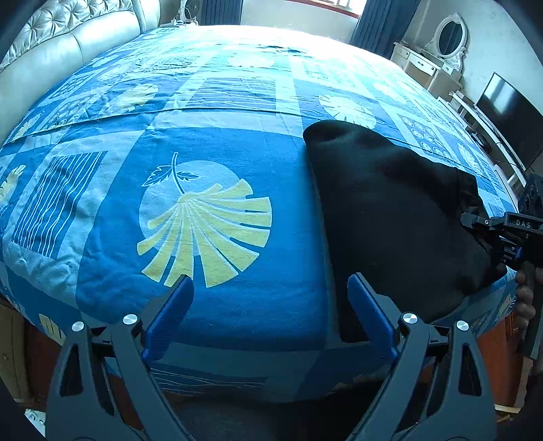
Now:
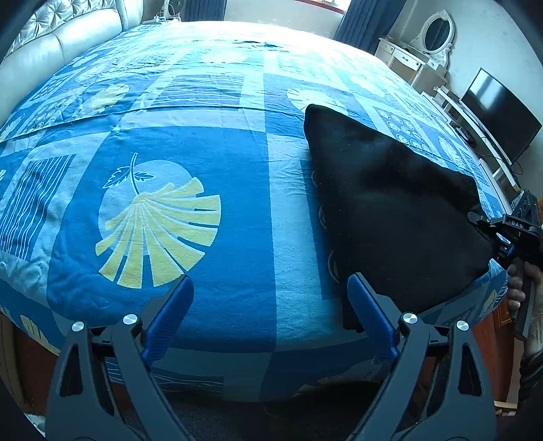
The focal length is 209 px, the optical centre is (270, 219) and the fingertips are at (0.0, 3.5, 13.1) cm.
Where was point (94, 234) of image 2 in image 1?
[135, 232]
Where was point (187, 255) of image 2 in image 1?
[241, 256]
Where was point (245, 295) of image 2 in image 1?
[299, 294]
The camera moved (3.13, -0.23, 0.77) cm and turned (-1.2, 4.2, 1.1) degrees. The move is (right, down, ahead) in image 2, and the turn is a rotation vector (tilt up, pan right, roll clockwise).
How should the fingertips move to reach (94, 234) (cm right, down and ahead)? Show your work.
In image 1: (135, 232)
Lens distortion: too large to triangulate
Depth: about 14.3 cm
Right of the camera: about -16.4 cm
Down from the camera: about 1.4 cm
From the fingertips = (right, down, depth) - fingertips = (-16.4, 1.4, 14.3) - (0.0, 3.5, 13.1) = (-16.4, -2.1, 1.2) cm
If I closed now, would that point be between the fingertips? no
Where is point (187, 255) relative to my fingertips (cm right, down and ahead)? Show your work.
In image 1: (241, 256)
Lens distortion: too large to triangulate
Depth: about 15.6 cm
Right of the camera: about -6.6 cm
Down from the camera: about 2.9 cm
From the fingertips = (right, down, depth) - fingertips = (-6.6, 2.9, 15.6) - (0.0, 3.5, 13.1) = (-6.6, -0.6, 2.5) cm
If I closed now, would that point be between the fingertips? no
